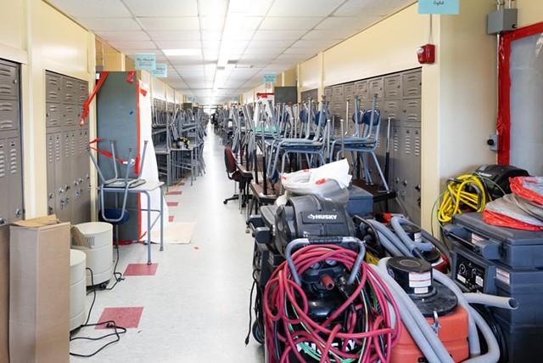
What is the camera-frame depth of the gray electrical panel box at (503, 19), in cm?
370.9
